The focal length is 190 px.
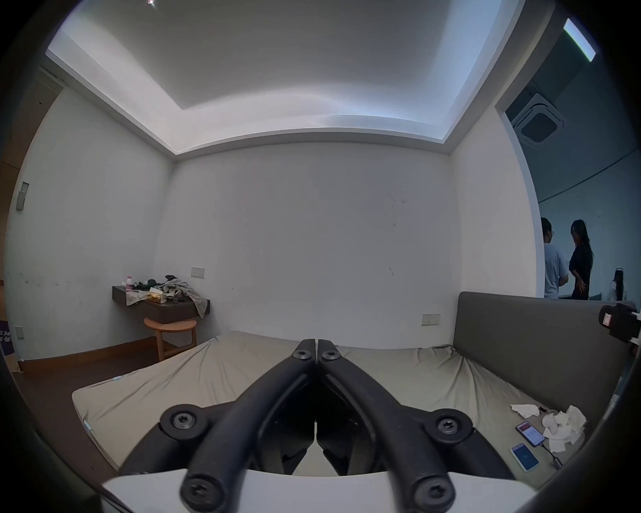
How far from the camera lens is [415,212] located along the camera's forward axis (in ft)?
5.054

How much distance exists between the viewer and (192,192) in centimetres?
182.6

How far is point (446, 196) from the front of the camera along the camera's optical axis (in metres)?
1.519

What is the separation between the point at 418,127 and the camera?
155.3cm

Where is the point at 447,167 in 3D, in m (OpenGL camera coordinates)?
(1.267, 0.884, -1.547)

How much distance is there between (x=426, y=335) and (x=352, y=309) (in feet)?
2.279

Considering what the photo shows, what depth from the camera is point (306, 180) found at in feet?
5.527

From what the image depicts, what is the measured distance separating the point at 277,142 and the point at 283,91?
57.5cm

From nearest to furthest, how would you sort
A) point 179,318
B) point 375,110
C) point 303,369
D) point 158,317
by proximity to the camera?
point 303,369 < point 158,317 < point 179,318 < point 375,110

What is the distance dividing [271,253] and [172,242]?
4.170 ft

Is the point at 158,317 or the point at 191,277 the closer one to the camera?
the point at 158,317

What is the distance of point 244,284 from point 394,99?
2.321 metres

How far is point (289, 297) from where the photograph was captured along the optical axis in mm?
1579

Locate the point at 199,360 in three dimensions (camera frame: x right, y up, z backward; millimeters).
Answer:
(-721, -624, -908)

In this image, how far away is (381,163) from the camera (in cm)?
162.8

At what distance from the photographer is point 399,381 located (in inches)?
35.06

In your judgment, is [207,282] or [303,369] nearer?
[303,369]

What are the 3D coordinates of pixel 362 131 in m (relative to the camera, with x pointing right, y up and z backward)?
(0.393, 1.153, -1.532)

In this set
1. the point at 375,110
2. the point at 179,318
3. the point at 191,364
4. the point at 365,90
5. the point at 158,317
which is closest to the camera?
the point at 191,364

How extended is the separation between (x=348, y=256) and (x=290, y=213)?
0.625m

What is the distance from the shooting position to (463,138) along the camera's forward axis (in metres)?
1.254

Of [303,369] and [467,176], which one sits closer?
[303,369]

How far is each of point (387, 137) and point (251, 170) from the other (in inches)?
53.75
